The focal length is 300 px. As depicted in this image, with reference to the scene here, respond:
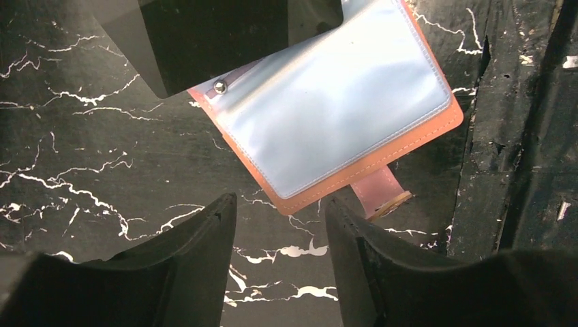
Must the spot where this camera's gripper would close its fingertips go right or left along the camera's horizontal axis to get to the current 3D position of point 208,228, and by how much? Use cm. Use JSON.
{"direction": "left", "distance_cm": 2.2}

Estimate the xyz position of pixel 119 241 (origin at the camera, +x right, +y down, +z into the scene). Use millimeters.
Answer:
(-113, 52, 201)

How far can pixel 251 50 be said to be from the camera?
0.118 m

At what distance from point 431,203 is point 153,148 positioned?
15.9 centimetres

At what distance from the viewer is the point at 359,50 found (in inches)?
4.89

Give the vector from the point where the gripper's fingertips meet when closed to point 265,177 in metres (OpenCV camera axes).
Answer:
(-0.007, -0.012, 0.005)

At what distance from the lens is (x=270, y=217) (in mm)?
176

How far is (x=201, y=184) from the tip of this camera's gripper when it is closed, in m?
0.053

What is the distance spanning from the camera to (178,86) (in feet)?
0.411

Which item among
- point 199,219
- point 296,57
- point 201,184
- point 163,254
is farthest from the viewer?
point 201,184

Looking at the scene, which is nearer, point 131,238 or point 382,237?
point 382,237

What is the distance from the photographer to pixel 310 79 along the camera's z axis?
131mm

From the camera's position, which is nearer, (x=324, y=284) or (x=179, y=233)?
(x=179, y=233)

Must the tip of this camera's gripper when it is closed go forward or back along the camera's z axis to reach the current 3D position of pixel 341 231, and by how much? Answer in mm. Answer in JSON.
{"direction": "back", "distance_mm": 43}

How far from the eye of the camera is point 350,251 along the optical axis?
9.3cm

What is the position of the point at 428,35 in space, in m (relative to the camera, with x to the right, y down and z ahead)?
(0.064, -0.058, 0.128)

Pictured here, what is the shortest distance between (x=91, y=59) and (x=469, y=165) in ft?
0.676

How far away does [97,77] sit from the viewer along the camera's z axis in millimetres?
157

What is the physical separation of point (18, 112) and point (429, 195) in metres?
0.240

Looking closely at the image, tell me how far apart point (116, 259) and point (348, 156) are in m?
0.106

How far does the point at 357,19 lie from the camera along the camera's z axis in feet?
0.395

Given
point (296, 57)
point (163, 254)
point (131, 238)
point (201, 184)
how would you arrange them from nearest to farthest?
point (163, 254) → point (296, 57) → point (201, 184) → point (131, 238)

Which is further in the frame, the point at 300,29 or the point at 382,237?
the point at 300,29

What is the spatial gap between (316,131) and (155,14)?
0.080 m

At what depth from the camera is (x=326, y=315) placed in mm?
200

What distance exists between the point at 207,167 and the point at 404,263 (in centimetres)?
12.9

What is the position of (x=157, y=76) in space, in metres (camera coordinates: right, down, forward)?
(-0.052, -0.037, 0.120)
